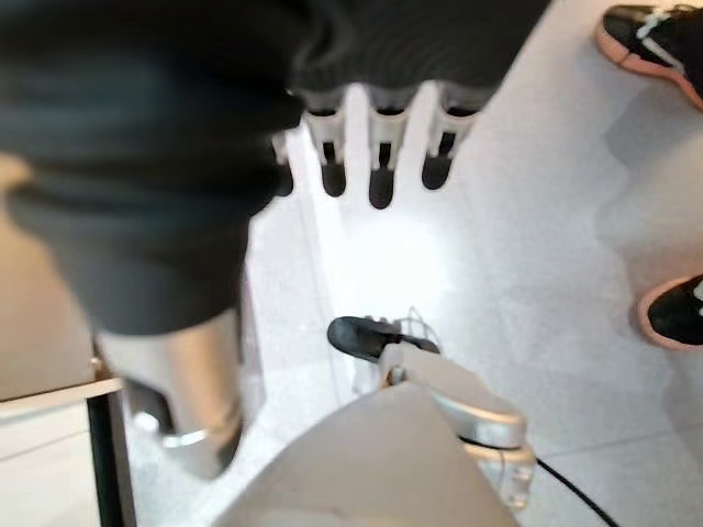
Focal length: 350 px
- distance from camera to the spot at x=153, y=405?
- 8.1 cm
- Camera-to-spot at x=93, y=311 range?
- 6.9 cm
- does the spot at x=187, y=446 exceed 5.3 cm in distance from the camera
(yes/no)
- yes
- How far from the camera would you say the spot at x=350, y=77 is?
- 7.2 cm
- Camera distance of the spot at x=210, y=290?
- 7.2 cm
